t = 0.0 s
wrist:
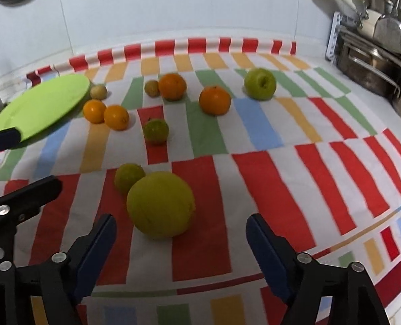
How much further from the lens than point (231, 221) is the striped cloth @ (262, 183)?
Roughly 27mm
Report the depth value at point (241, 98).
Roughly 298mm
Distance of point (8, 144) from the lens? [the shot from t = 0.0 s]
Roughly 120mm
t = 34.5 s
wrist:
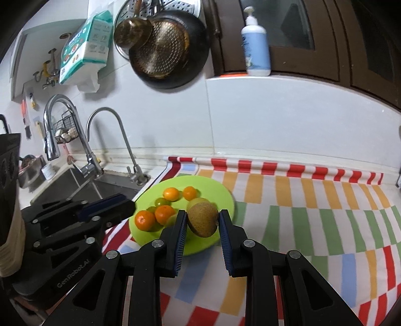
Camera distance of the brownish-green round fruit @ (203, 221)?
Roughly 108mm
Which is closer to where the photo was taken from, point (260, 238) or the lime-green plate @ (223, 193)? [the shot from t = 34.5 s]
Point (260, 238)
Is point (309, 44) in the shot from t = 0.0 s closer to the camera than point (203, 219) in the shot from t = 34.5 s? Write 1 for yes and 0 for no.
0
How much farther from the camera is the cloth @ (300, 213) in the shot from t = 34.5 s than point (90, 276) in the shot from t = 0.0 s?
199mm
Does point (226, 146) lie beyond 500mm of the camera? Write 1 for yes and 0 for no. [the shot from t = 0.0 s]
0
